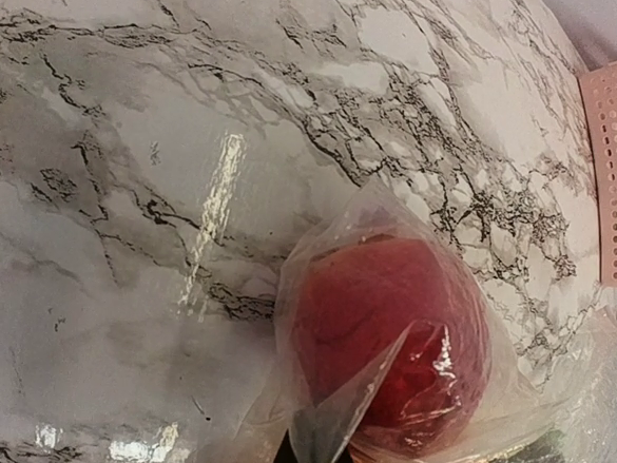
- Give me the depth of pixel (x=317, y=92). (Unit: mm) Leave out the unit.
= 146
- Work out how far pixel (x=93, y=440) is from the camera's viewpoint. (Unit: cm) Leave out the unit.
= 9.7
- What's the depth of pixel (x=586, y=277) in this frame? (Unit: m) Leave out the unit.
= 0.310
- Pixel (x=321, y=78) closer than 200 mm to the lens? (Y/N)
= Y
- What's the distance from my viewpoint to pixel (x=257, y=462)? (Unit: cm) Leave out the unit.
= 12.7
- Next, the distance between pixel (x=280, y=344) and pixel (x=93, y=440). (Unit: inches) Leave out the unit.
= 3.2
